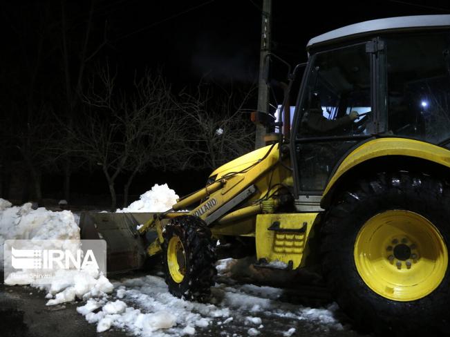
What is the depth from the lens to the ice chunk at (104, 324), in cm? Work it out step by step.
Edges: (104, 317), (104, 331)
Real size across the line of sight ≈ 13.5 cm
Size in pixels = 331 - 317 = 14 px
Focal length ≈ 400 px
Depth = focal length · real size / size in pixels = 400 · 13.5 / 14 = 385.7 cm
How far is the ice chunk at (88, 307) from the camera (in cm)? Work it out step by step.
Edges: (78, 312), (99, 301)
Real size across the line of sight ≈ 26.2 cm
Size in pixels = √((99 - 78)² + (312 - 301)²) = 24 px
Depth = focal length · real size / size in pixels = 400 · 26.2 / 24 = 436.7 cm
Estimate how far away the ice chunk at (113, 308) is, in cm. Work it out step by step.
Edges: (102, 310), (126, 305)
Real size across the line of sight ≈ 26.0 cm
Size in pixels = √((126 - 102)² + (310 - 305)²) = 25 px
Depth = focal length · real size / size in pixels = 400 · 26.0 / 25 = 416.0 cm
